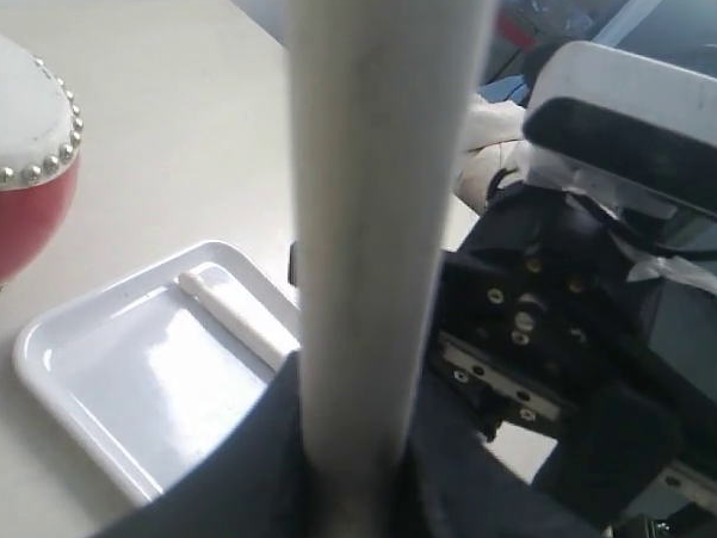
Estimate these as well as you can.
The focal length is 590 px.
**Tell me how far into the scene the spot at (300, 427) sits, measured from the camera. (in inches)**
It's about 3.4 in away.

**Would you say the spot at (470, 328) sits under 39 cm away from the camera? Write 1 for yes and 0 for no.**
1

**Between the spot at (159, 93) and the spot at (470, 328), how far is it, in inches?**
Somewhere around 18.8 in.

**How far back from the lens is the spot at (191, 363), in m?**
Estimated at 0.378 m.

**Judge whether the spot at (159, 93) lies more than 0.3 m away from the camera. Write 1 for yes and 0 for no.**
1

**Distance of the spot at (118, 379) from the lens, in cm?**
34.0 cm, roughly.

